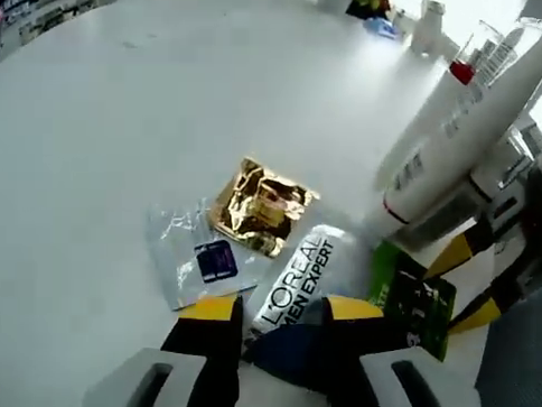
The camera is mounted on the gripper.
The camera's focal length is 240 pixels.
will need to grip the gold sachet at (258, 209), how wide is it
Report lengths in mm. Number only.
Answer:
51
